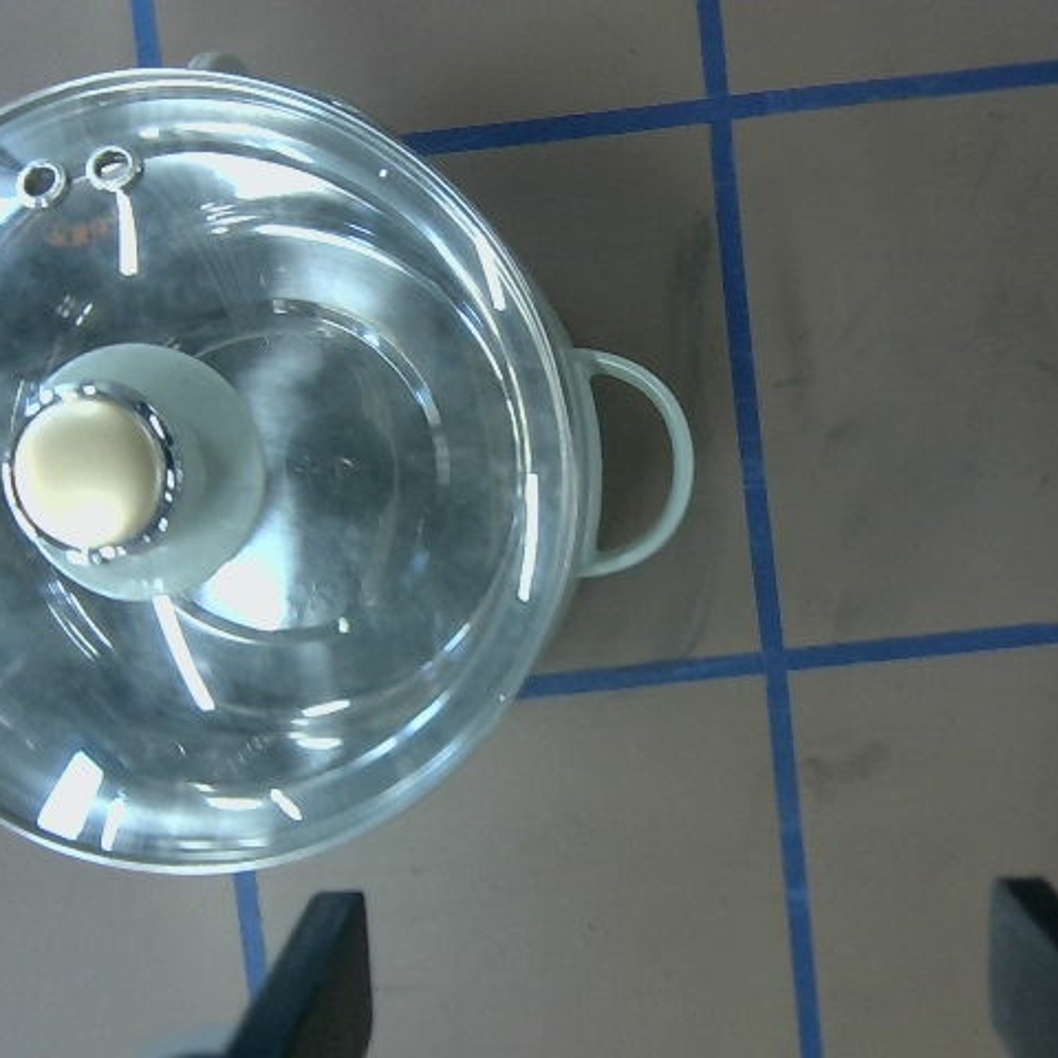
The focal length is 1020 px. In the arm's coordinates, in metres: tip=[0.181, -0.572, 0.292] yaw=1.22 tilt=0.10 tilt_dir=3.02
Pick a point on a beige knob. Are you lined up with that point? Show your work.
Beige knob: at (89, 463)
Going straight down, the gripper lands at: (641, 666)
Error right in the picture ≈ -0.138 m
Error up in the picture ≈ 0.076 m
Picture right, in the arm's axes = (cos(yaw), sin(yaw)) = (cos(1.22), sin(1.22)) = (0.344, 0.939)
Picture up, in the arm's axes = (-sin(yaw), cos(yaw)) = (-0.939, 0.344)
Move = error right · picture right + error up · picture up = -0.138 · (0.344, 0.939) + 0.076 · (-0.939, 0.344) = (-0.119, -0.103) m
Goal = tip + move = (0.181, -0.572) + (-0.119, -0.103) = (0.062, -0.675) m
Distance to move = √((-0.119)² + (-0.103)²) = 0.157 m
Lined up (within 0.02 m)? 0.157 ≥ 0.02, so no
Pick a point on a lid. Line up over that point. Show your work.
Lid: at (234, 479)
Going straight down, the gripper lands at: (641, 666)
Error right in the picture ≈ -0.112 m
Error up in the picture ≈ 0.074 m
Picture right, in the arm's axes = (cos(yaw), sin(yaw)) = (cos(1.22), sin(1.22)) = (0.344, 0.939)
Picture up, in the arm's axes = (-sin(yaw), cos(yaw)) = (-0.939, 0.344)
Move = error right · picture right + error up · picture up = -0.112 · (0.344, 0.939) + 0.074 · (-0.939, 0.344) = (-0.108, -0.080) m
Goal = tip + move = (0.181, -0.572) + (-0.108, -0.080) = (0.073, -0.652) m
Distance to move = √((-0.108)² + (-0.080)²) = 0.134 m
Lined up already (within 0.02 m)? 0.134 ≥ 0.02, so no
